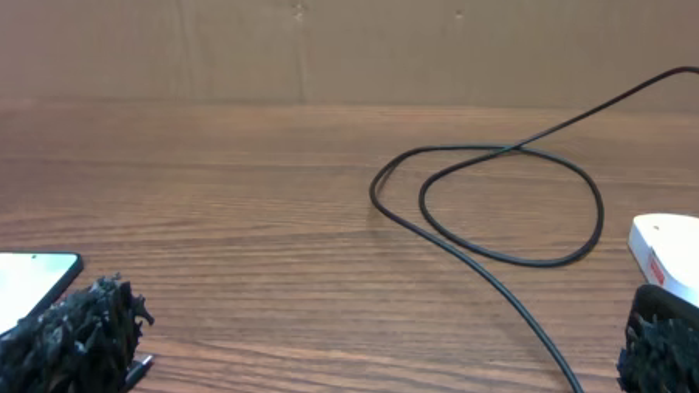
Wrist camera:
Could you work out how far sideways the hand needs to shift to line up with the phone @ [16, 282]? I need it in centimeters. 26.1 cm left
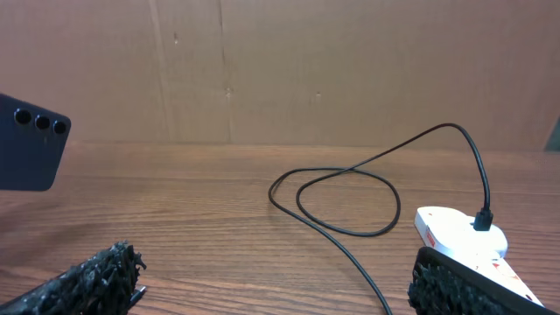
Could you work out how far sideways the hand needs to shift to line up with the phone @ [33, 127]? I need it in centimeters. 21.1 cm left
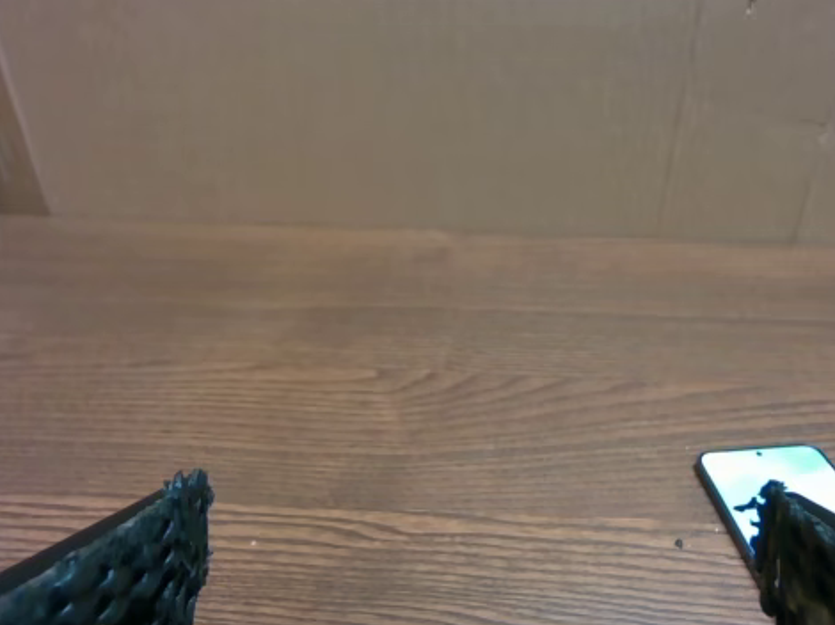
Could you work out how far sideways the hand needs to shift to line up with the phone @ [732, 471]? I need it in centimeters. 13.6 cm right
